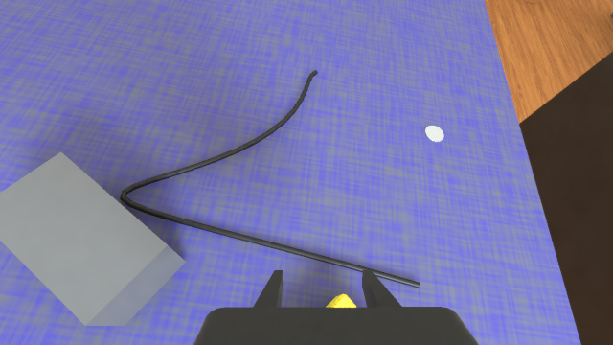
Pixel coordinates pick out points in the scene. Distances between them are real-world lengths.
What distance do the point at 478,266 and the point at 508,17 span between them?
2146 millimetres

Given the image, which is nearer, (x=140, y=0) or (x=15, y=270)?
(x=15, y=270)

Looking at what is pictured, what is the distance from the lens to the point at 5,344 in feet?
0.643

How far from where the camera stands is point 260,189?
0.273 meters

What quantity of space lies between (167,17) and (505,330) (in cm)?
47.4

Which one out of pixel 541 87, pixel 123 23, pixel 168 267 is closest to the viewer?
pixel 168 267

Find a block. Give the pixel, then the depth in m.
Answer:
[83, 243], 0.181 m

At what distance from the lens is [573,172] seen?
58.3cm

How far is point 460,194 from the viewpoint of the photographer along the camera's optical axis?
30.3 centimetres

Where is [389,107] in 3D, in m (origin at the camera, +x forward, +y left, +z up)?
(0.343, -0.096, 0.075)

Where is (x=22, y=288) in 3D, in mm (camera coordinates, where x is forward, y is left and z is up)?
(212, 203, -83)

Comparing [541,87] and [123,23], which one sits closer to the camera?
[123,23]

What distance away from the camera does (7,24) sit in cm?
31.7

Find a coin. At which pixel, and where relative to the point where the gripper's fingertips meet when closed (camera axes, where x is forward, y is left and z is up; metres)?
[434,133], offset (0.168, -0.135, 0.102)

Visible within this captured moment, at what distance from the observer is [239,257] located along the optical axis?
243 millimetres

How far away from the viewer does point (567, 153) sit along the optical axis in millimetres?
601

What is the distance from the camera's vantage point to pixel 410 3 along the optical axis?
446mm

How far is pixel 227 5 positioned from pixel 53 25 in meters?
0.193

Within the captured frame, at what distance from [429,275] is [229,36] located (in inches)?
13.31
